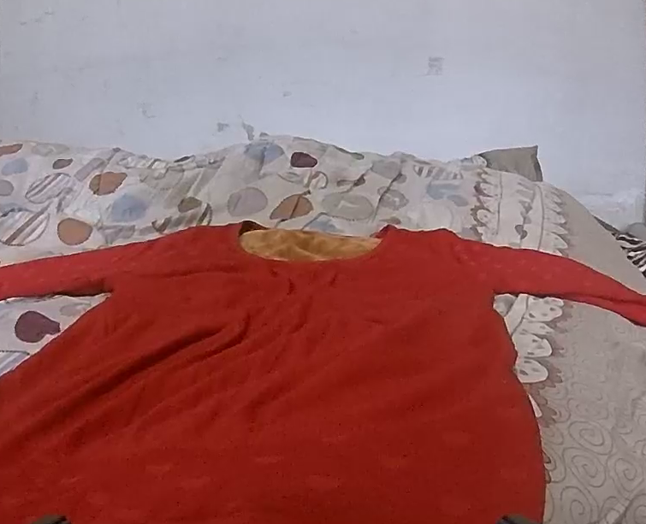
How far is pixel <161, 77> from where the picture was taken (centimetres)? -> 180.4
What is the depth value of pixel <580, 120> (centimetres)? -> 164.7
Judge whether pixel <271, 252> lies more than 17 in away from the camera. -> Yes
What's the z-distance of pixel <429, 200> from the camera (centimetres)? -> 89.5
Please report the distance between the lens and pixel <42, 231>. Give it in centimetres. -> 81.9
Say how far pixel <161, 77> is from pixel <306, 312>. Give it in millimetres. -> 1501
